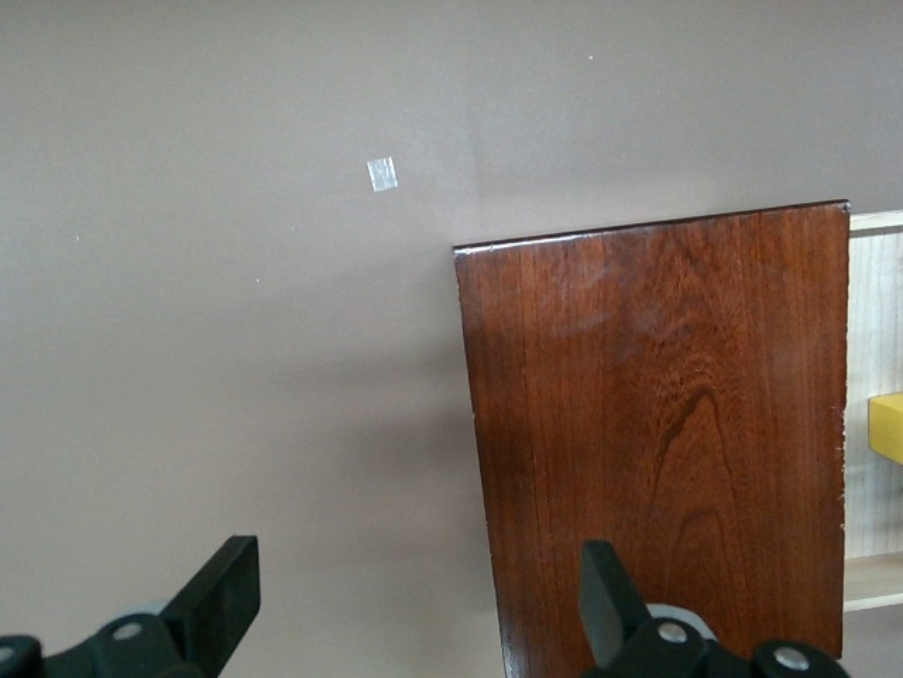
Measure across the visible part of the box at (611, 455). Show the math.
Real size ≈ 25.4 cm
Opposite edges: (479, 472), (843, 428)
Apparent size = √((843 - 479)² + (472 - 428)²) = 367 px
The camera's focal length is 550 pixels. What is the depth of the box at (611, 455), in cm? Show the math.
Distance from the camera = focal length × real size / apparent size = 550 × 25.4 / 367 = 38.1 cm
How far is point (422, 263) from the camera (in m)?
0.554
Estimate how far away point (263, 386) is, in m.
0.577
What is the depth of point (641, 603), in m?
0.116
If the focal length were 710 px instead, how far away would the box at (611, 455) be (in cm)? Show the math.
Distance from the camera = focal length × real size / apparent size = 710 × 25.4 / 367 = 49.1 cm
